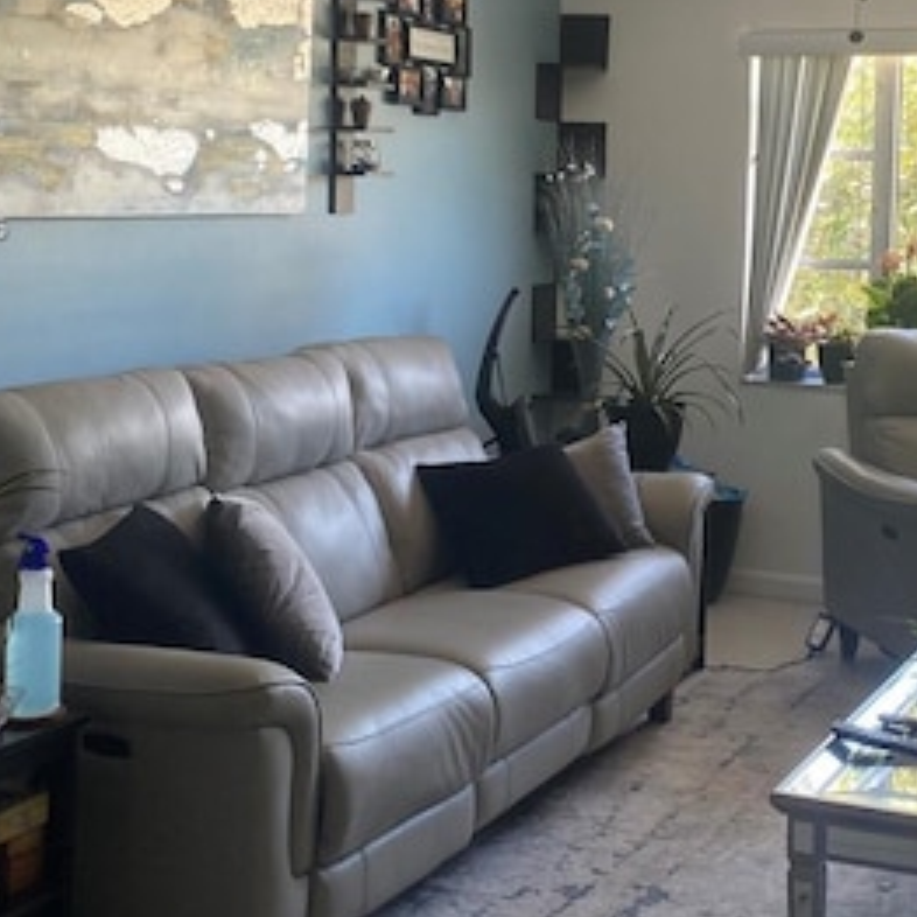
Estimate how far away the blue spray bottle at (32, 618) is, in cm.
260.7
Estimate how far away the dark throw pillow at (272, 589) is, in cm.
314.3
